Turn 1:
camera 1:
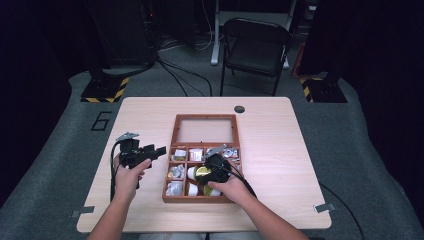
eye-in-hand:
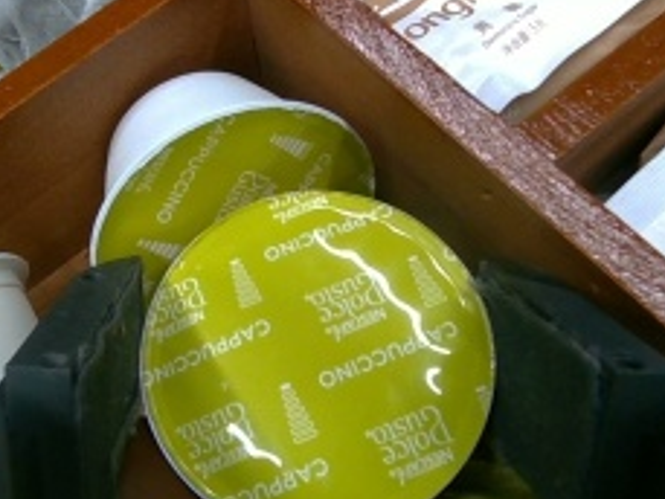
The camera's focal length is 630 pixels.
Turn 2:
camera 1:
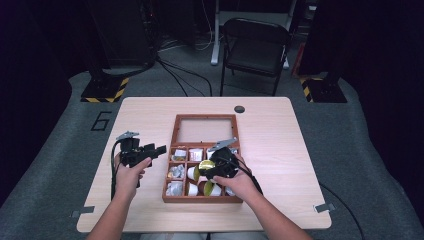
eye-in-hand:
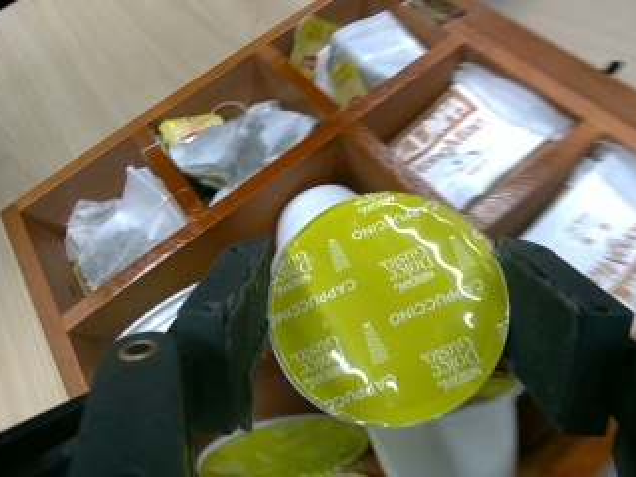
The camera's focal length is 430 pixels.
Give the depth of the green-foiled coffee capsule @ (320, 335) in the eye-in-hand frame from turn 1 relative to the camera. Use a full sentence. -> By my estimate, the green-foiled coffee capsule @ (320, 335) in the eye-in-hand frame from turn 1 is 8.0 centimetres from the camera.
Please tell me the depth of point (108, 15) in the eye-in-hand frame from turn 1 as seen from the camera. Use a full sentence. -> The distance from the camera to point (108, 15) in the eye-in-hand frame from turn 1 is 10.4 centimetres.
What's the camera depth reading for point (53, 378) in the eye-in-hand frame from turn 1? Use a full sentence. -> Point (53, 378) in the eye-in-hand frame from turn 1 sits 6.1 centimetres from the camera.
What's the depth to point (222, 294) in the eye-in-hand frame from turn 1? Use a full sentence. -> The camera sees point (222, 294) in the eye-in-hand frame from turn 1 at a depth of 8.2 centimetres.
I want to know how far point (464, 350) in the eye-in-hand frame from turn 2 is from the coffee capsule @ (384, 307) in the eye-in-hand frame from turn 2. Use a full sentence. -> The straight-line distance between point (464, 350) in the eye-in-hand frame from turn 2 and the coffee capsule @ (384, 307) in the eye-in-hand frame from turn 2 is 1.7 centimetres.
